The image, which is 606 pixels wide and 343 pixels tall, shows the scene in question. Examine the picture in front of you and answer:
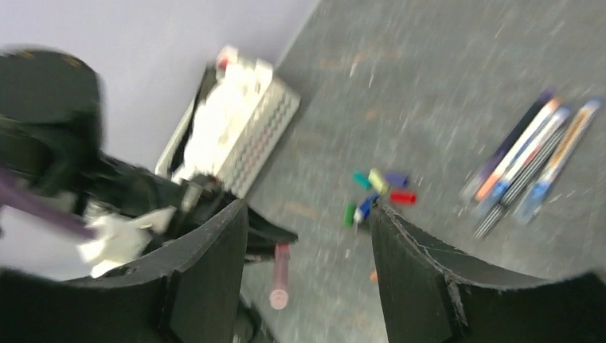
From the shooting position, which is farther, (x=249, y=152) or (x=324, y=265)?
(x=249, y=152)

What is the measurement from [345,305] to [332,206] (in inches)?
5.27

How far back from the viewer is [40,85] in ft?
0.588

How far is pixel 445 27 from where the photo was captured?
463mm

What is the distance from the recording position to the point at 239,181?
600 millimetres

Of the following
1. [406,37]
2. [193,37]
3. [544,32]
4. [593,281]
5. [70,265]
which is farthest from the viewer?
[70,265]

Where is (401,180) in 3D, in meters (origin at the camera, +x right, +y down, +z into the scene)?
(0.123, 0.011, 0.424)

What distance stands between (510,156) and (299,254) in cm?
30.2

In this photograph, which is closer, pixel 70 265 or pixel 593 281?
pixel 593 281

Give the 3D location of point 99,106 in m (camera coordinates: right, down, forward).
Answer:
(-0.112, -0.036, 0.192)

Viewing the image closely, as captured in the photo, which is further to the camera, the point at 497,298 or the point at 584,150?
the point at 584,150

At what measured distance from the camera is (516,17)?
0.401 meters

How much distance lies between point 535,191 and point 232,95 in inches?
18.14

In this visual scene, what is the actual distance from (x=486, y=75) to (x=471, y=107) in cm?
4.3

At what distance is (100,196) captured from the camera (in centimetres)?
23.1

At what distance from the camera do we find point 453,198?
1.257ft

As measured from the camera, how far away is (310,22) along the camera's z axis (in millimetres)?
673

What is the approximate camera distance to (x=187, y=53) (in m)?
0.657

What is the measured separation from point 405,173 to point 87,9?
0.545 metres

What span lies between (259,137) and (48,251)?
0.498m

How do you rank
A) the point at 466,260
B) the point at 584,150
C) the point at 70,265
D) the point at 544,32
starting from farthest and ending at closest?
the point at 70,265 > the point at 544,32 > the point at 584,150 > the point at 466,260

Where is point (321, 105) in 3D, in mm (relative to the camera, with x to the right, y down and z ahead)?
(31, -111, 575)

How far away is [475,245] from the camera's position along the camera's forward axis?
0.353m
